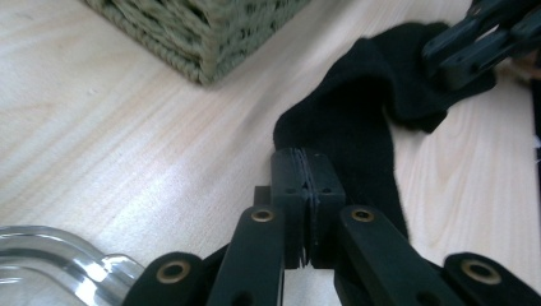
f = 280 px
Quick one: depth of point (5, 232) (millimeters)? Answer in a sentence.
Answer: From the viewpoint of this photo, point (5, 232) is 81 millimeters away.
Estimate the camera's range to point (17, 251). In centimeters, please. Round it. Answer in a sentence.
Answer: Point (17, 251) appears at a camera distance of 8 centimeters.
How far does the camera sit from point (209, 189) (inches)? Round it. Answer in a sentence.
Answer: The camera sees point (209, 189) at a depth of 4 inches.
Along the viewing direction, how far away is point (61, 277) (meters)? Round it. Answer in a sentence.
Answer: Relative to the camera, point (61, 277) sits at a depth of 0.08 meters.
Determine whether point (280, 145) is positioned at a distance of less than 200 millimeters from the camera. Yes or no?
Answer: yes
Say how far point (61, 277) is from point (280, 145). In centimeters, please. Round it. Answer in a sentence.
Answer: A string stretched from point (61, 277) to point (280, 145) would measure 8 centimeters.
